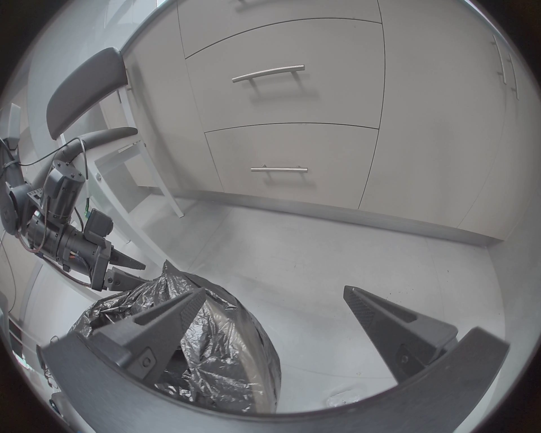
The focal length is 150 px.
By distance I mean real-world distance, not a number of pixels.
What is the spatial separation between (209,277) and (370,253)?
0.508m

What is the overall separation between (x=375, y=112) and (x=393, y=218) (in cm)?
36.5

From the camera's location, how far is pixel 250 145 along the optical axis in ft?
1.218

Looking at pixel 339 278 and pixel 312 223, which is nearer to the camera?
pixel 339 278

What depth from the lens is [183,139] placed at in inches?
16.57

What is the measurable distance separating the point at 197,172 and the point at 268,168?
308mm

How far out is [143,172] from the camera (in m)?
0.646

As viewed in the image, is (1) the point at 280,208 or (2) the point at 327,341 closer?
(2) the point at 327,341

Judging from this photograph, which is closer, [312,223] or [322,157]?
[322,157]

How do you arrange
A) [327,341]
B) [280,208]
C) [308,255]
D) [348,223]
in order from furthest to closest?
[280,208] > [348,223] > [308,255] > [327,341]

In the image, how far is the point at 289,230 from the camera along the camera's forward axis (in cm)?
51.4

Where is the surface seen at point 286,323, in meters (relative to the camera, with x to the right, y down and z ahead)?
(0.037, 0.252, 0.298)

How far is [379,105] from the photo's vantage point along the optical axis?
0.661 ft

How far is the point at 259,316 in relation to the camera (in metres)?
0.316

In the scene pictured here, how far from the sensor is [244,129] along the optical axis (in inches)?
13.44

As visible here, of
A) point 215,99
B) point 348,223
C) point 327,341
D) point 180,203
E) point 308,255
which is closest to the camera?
point 327,341

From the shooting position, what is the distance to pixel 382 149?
0.847 feet

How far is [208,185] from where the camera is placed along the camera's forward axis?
1.776 ft

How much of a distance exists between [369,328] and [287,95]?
0.377 metres

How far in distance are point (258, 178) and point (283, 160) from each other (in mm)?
105

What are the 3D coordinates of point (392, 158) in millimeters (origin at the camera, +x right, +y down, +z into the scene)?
(278, -132, 260)

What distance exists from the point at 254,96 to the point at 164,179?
609 millimetres

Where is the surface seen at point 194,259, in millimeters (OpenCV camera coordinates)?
(-266, 148, 460)
